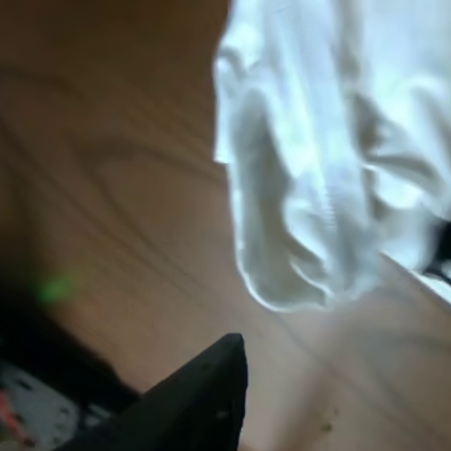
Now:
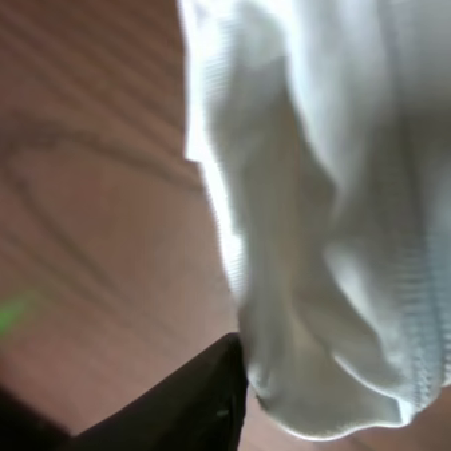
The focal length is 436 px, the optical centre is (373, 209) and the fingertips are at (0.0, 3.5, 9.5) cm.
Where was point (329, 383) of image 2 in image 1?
[288, 280]
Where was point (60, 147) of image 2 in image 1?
[136, 159]
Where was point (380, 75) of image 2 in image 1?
[308, 126]
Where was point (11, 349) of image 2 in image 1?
[77, 300]
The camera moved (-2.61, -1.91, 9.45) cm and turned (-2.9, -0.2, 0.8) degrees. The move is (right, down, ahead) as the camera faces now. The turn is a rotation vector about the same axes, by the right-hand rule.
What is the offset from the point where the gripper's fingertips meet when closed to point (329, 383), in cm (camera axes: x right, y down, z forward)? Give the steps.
Match in image 1: (288, 280)
Lens distortion: small
Corrected for the turn = (288, 280) rotated by (2.9, 0.2, -0.8) degrees = (291, 259)
Disparity in y = 259 - 383 = -124 px
Pixels from centre = 259 - 209 = 50 px
Depth = (focal length · move down - pixels from centre · move ahead) / disparity = (436 · (-1.91) - 50 · 9.45) / (-124) = (-832.76 - 472.5) / (-124) = -1305.26 / (-124) = 10.5 cm
Right of the camera = (x - centre x) · depth / focal length = (329 - 373) · 10.5 / 436 = -1.1 cm
Down from the camera = (y - centre y) · depth / focal length = (383 - 209) · 10.5 / 436 = 4.2 cm
Offset = (right, down, depth) - fingertips = (-1.1, 4.2, 10.5) - (0.0, 3.5, 9.5) = (-1.1, 0.7, 1.0) cm
Between the fingers? maybe
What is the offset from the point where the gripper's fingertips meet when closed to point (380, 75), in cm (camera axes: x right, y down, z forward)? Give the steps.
Match in image 1: (308, 126)
Lens distortion: small
Corrected for the turn = (308, 126) rotated by (2.9, 0.2, -0.8) degrees = (308, 104)
Disparity in x = 308 - 380 = -72 px
Pixels from centre = 308 - 373 = -65 px
Depth = (focal length · move right - pixels from centre · move ahead) / disparity = (436 · (-2.61) - (-65) · 9.45) / (-72) = (-1137.96 - (-614.25)) / (-72) = -523.71 / (-72) = 7.3 cm
Right of the camera = (x - centre x) · depth / focal length = (380 - 373) · 7.3 / 436 = 0.1 cm
Down from the camera = (y - centre y) · depth / focal length = (75 - 209) · 7.3 / 436 = -2.2 cm
Offset = (right, down, depth) - fingertips = (0.1, -2.2, 7.3) - (0.0, 3.5, 9.5) = (0.1, -5.7, -2.2) cm
Between the fingers? no
